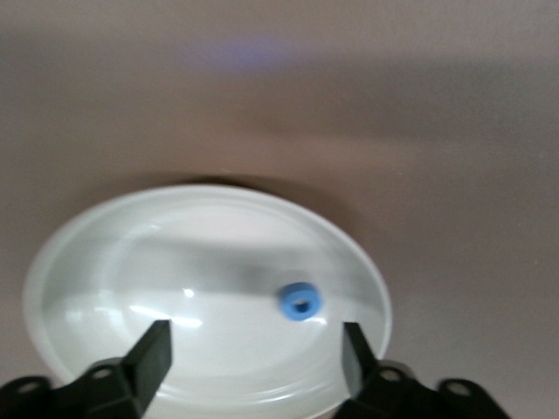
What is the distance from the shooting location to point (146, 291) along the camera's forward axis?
0.665ft

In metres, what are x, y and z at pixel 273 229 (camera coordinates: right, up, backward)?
(-0.004, -0.010, -0.183)

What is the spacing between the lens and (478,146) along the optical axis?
6.65 inches

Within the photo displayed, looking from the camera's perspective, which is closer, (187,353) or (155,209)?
(155,209)

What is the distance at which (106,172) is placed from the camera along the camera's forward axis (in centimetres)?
17.0

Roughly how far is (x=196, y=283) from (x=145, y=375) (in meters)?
0.081

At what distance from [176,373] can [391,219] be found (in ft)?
0.594

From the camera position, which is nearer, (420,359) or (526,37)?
(526,37)

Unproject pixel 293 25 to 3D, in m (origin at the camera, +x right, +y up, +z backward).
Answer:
(0.005, 0.078, -0.141)

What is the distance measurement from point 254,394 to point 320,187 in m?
0.168

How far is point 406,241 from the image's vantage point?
19.6 centimetres

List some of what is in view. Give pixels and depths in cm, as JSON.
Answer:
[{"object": "beige plate", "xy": [202, 253], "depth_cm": 19.1}]

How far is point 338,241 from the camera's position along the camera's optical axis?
0.179 m

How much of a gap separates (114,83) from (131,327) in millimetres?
149

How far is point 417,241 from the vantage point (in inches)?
7.71

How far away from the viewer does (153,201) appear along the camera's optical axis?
15.9 cm

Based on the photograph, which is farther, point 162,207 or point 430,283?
point 430,283

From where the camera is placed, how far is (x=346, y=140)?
166mm
